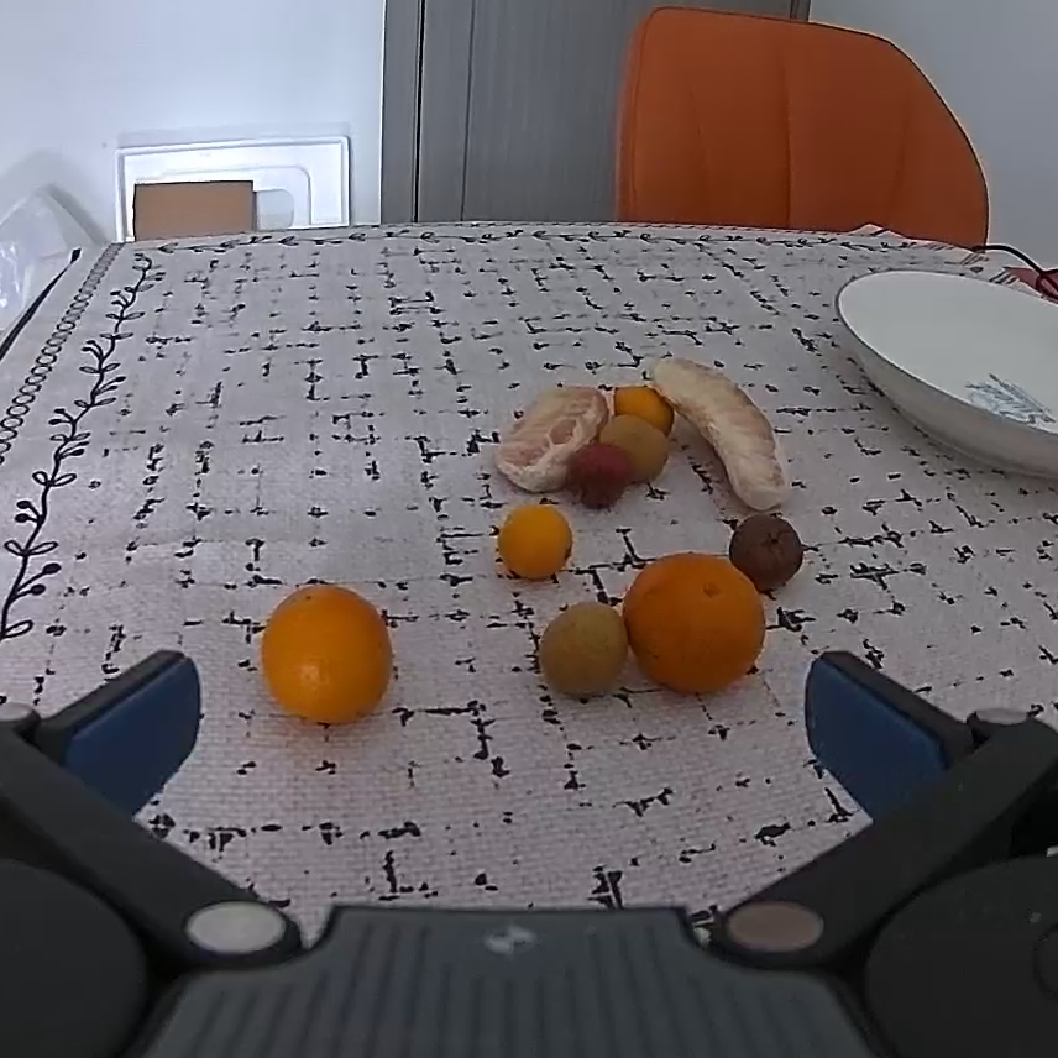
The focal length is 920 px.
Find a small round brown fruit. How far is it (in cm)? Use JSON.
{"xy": [581, 650], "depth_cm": 25.3}
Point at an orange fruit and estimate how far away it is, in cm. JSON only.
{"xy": [328, 650], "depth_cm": 23.3}
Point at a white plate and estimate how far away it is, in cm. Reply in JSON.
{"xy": [1000, 371], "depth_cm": 47.1}
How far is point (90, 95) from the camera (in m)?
1.58
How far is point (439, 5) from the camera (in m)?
1.63
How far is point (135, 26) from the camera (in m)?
1.54
